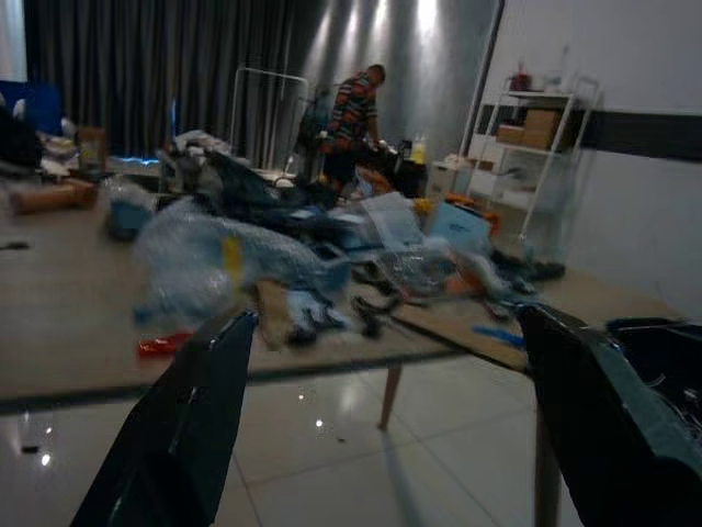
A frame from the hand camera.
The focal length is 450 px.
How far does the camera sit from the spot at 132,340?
36.4 centimetres
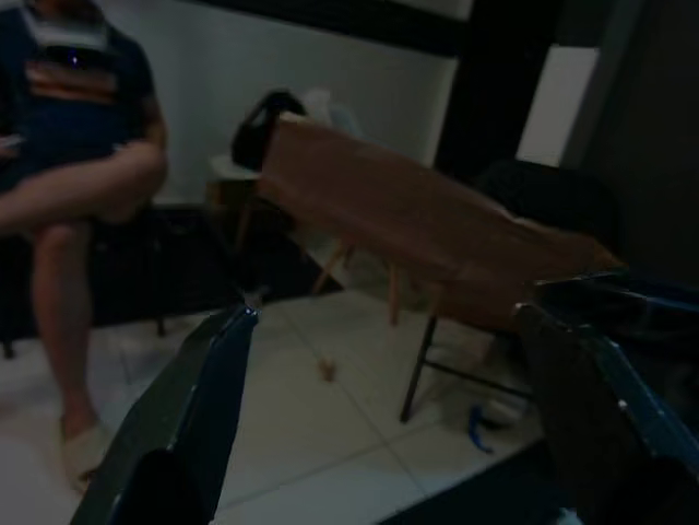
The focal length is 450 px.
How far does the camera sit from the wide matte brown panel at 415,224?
19.2 centimetres
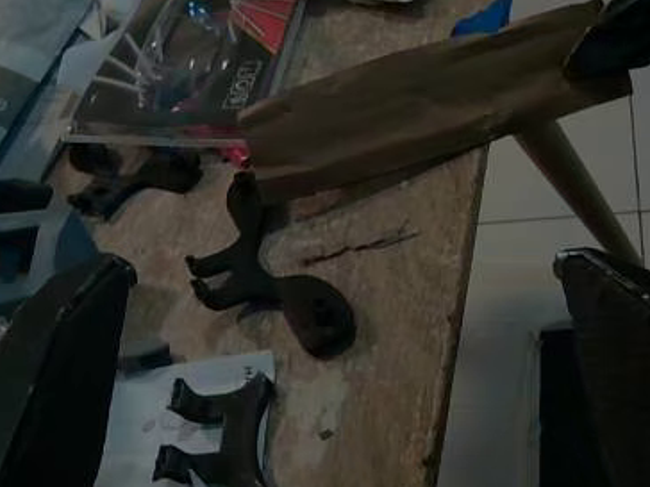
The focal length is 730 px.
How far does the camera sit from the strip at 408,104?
29.5 centimetres
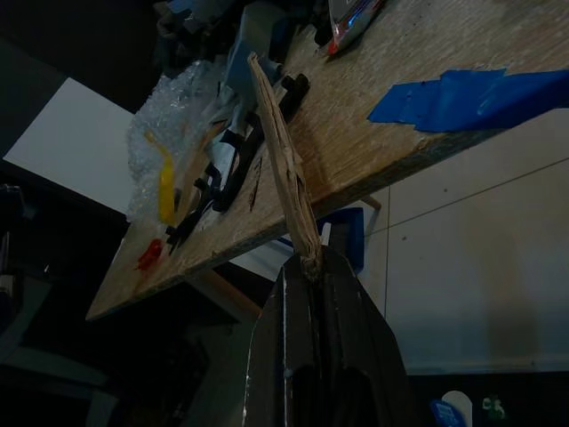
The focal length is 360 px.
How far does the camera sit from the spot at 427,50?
15.1 centimetres
